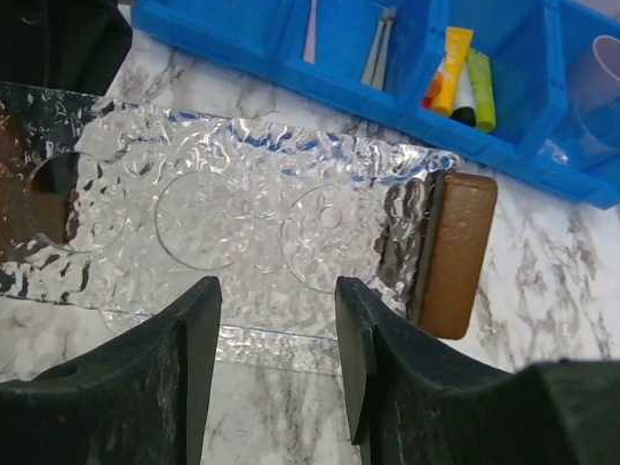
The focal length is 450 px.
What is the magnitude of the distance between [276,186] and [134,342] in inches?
3.17

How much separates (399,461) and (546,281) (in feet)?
1.776

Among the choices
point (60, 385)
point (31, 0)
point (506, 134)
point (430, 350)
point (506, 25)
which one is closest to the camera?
point (60, 385)

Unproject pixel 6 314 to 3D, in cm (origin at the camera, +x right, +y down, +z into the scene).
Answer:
(-24.2, 6.6, 35.0)

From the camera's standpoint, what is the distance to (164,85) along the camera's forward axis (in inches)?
18.80

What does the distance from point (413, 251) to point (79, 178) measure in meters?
0.119

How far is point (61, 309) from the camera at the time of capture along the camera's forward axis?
36.4cm

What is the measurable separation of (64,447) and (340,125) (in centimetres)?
50.6

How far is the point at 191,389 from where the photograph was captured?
0.101 metres

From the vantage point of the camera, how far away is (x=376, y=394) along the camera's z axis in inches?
3.07

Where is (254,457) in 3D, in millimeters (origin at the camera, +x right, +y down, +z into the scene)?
(-46, 184, 367)

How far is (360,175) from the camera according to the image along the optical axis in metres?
0.158

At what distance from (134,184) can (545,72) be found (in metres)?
0.522

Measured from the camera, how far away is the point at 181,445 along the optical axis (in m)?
0.092

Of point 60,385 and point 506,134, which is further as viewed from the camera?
point 506,134

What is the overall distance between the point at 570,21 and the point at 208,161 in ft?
2.060

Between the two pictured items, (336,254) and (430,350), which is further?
(336,254)

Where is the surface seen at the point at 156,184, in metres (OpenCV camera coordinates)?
(-0.053, -0.016, 0.153)

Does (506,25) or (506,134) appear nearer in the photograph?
(506,134)

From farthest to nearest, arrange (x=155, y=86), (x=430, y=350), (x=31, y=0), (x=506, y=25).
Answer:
(x=506, y=25), (x=155, y=86), (x=31, y=0), (x=430, y=350)

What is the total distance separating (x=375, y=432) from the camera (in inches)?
3.16

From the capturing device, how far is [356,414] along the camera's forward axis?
103 millimetres

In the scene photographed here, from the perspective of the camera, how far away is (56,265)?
153 millimetres
